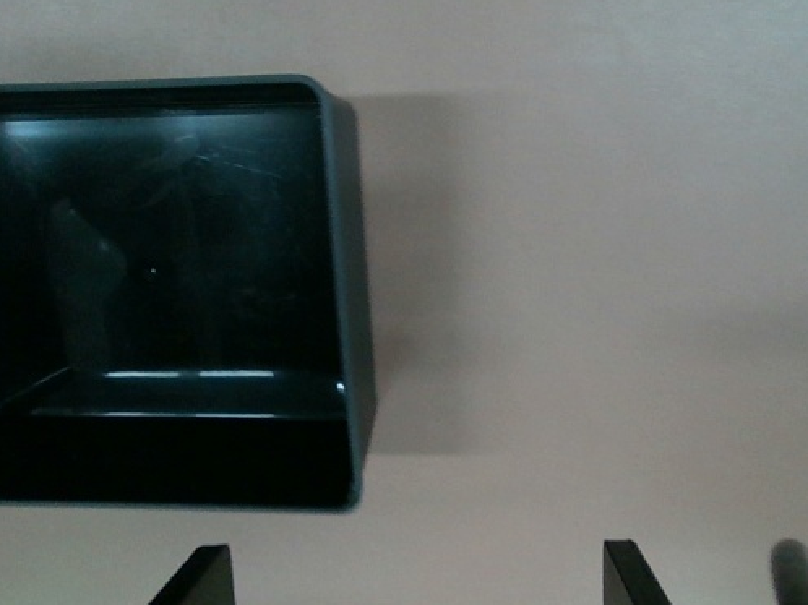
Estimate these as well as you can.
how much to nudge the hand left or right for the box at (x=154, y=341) left by 19.9 cm
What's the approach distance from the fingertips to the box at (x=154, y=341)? 27.7 cm
